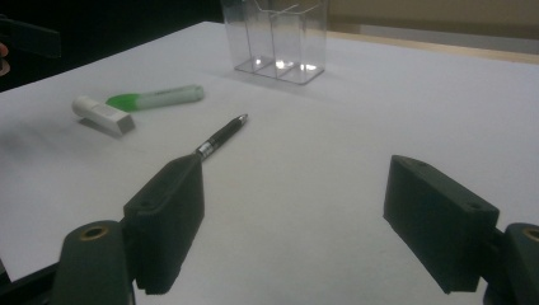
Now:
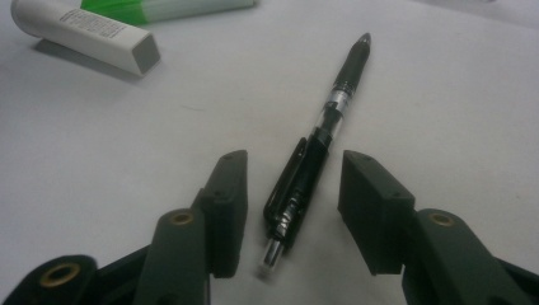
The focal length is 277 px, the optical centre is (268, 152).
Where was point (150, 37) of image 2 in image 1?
[129, 116]
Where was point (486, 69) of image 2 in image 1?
[308, 132]
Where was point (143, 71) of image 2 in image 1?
[123, 133]
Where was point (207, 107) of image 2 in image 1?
[146, 150]
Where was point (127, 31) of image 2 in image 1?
[119, 113]
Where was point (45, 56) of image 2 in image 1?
[82, 126]
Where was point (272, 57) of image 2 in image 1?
[192, 127]
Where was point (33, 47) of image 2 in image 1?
[79, 121]
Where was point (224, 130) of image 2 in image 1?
[148, 160]
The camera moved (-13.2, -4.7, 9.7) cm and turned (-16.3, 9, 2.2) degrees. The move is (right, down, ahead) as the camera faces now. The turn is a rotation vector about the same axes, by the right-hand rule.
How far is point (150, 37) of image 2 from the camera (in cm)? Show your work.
Same point in image 1: (129, 116)
Lens distortion: small
With the camera's turn undone = (129, 116) rotated by (16.3, -9, -2.2) degrees = (50, 29)
Parallax in x = 50 − 150 = -100 px
Pixels from centre = 50 − 268 = -218 px
Depth = (focal length × move right − pixels from centre × move ahead) / parallax = (277 × (-13.2) − (-218) × 9.7) / (-100) = (-3656.4 − (-2114.6)) / (-100) = -1541.8 / (-100) = 15.4 cm
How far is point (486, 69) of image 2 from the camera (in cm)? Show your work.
Same point in image 1: (308, 132)
Lens distortion: small
With the camera's turn undone = (308, 132) rotated by (16.3, -9, -2.2) degrees = (263, 49)
Parallax in x = 263 − 486 = -223 px
Pixels from centre = 263 − 268 = -5 px
Depth = (focal length × move right − pixels from centre × move ahead) / parallax = (277 × (-13.2) − (-5) × 9.7) / (-223) = (-3656.4 − (-48.5)) / (-223) = -3607.9 / (-223) = 16.2 cm
